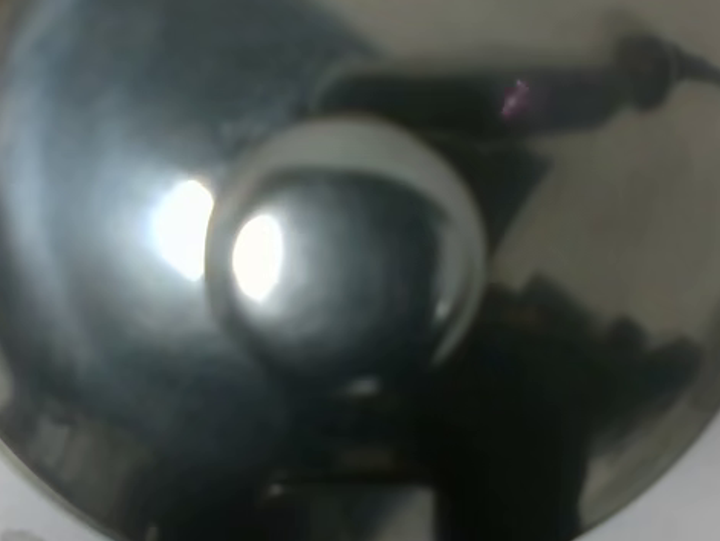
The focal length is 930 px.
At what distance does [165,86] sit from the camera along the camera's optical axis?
6.09 inches

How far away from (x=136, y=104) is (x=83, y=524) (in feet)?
0.264

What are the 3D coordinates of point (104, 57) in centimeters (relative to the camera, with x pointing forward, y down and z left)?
(15.3, -3.6, 4.2)

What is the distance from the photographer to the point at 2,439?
0.171 m

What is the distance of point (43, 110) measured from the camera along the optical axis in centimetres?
15.3

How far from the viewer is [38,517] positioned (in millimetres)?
176

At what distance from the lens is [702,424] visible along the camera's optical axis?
17.5 centimetres

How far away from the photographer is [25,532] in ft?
0.581

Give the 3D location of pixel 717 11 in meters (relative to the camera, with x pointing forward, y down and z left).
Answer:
(0.165, -0.045, -0.062)

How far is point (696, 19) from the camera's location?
0.542 feet

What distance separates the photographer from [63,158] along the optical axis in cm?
15.4

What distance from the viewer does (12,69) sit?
0.154 m

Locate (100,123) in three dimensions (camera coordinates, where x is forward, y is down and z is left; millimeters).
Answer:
(154, -25, 43)
